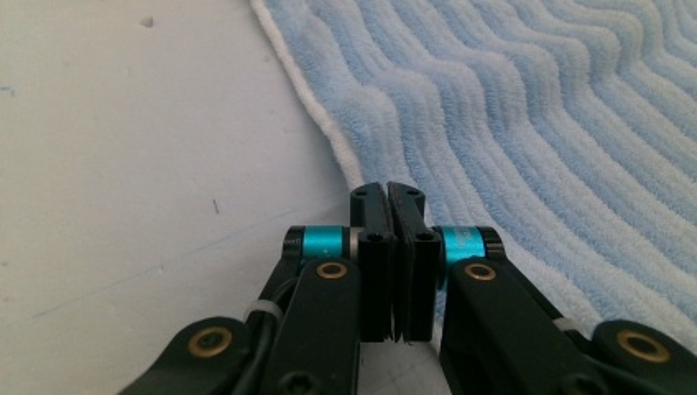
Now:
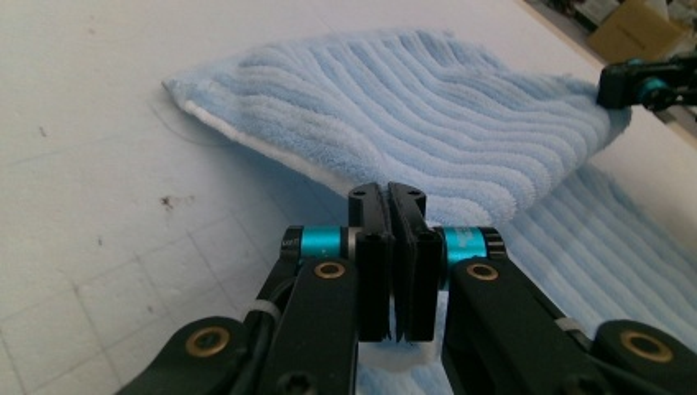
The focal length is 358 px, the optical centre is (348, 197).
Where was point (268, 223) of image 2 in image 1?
hidden
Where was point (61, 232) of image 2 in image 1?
hidden
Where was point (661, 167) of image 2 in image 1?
out of view
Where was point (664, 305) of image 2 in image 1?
out of view
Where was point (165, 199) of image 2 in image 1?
hidden
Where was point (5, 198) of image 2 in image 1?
[174, 296]
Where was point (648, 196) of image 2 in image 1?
out of view
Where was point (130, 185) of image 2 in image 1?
hidden
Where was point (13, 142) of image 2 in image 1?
[184, 214]
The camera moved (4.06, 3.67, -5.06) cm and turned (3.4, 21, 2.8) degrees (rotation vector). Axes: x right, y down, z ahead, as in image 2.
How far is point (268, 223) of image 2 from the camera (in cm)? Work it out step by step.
In image 1: hidden, so can't triangulate
Estimated depth ≈ 15.8 cm
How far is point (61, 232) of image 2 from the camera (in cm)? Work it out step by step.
In image 1: hidden, so can't triangulate
Estimated depth ≈ 12.7 cm
